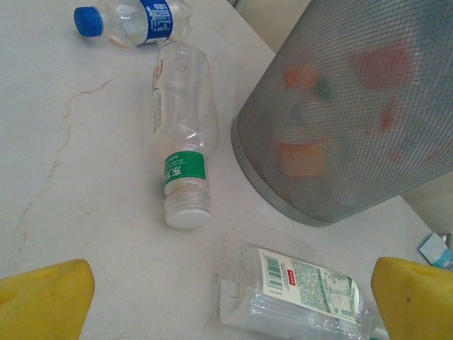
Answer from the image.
Is pulling the barcode-label bottle at x=297, y=290 to the left in the photo a way to move it away from the green-label bottle at x=180, y=134? Answer: no
In the camera image, does the barcode-label bottle at x=297, y=290 fail to be on the gripper's right? Answer: no
